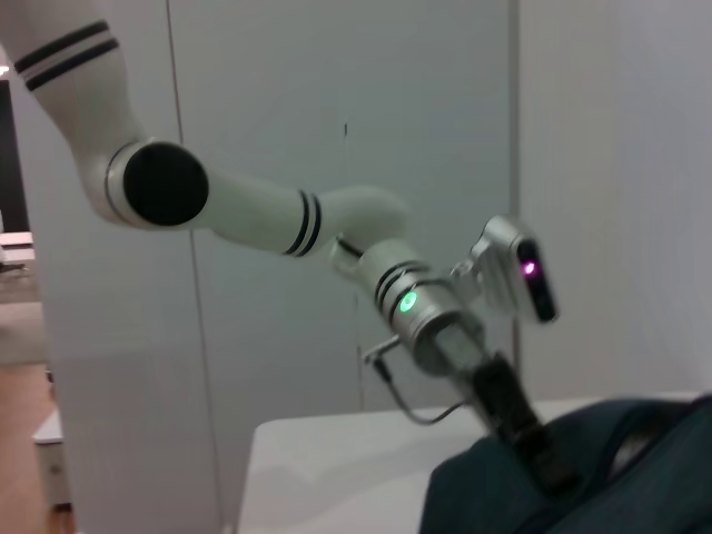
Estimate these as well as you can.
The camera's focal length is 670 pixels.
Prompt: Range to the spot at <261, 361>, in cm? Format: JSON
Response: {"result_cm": 156.7}

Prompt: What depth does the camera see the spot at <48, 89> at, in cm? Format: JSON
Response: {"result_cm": 48.5}

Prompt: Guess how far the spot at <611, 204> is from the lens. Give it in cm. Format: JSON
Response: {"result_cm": 103.5}

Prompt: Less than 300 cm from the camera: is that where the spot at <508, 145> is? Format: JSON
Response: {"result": true}

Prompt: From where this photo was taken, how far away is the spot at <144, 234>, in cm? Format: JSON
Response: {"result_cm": 150.9}

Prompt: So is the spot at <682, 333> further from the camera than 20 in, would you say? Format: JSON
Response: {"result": true}

